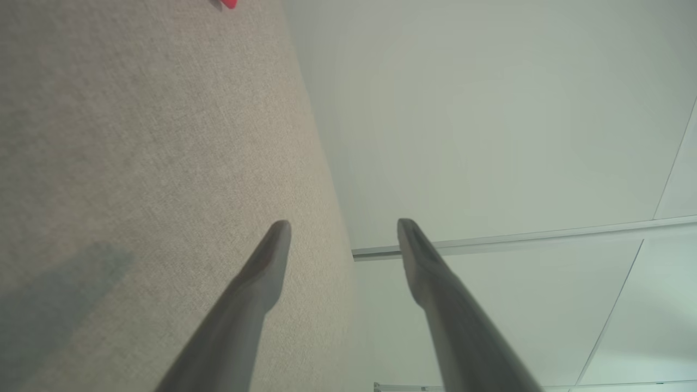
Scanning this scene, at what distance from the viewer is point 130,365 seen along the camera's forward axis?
0.12m

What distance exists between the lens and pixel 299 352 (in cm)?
26.3

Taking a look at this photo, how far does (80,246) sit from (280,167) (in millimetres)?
167

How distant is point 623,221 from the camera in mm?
542

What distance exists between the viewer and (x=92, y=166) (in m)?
0.11

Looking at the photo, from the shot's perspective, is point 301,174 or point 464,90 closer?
point 301,174

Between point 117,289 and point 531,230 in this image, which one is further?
point 531,230

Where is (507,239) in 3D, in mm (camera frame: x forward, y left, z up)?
(588, -356, -112)

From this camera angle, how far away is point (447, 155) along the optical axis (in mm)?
510

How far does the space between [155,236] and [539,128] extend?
0.55m

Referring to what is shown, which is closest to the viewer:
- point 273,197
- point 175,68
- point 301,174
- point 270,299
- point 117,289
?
point 270,299

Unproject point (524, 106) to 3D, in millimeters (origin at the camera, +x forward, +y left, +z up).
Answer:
(442, -299, 138)

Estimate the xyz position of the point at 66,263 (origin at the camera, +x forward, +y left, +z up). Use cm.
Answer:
(10.3, 11.2, -3.0)

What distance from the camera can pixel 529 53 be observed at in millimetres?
405

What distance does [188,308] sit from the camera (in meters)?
0.15

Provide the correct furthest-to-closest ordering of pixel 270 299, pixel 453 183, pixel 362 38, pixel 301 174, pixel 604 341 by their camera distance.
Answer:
pixel 604 341 > pixel 453 183 > pixel 362 38 > pixel 301 174 > pixel 270 299

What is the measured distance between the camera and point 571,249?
0.58 m

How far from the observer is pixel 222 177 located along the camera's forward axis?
184mm

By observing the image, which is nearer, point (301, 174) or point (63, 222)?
point (63, 222)

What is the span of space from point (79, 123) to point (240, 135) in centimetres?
10.4

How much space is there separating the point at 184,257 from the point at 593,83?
0.59 metres

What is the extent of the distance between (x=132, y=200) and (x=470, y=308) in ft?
0.49
